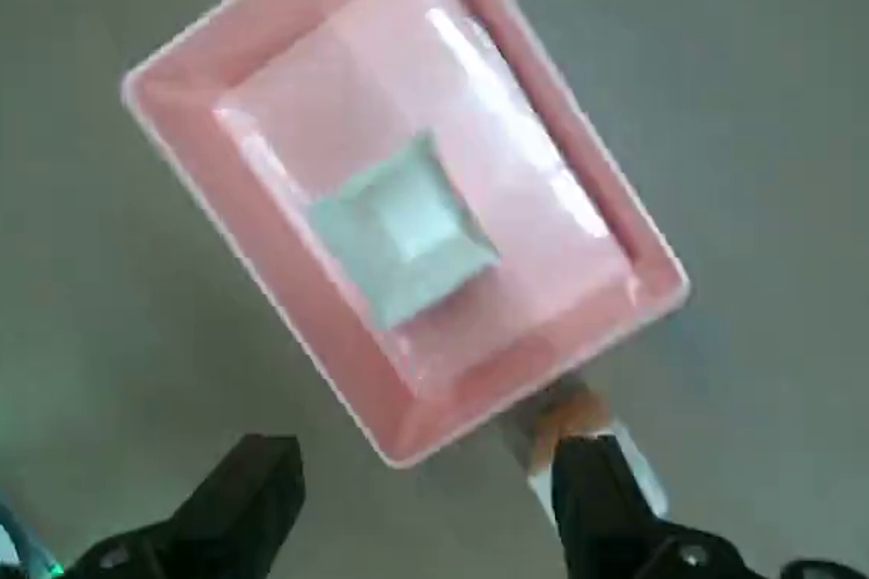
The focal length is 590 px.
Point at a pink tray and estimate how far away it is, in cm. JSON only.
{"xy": [495, 382], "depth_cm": 43.4}
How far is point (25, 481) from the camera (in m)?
0.534
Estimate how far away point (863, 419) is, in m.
0.480
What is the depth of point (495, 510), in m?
0.510
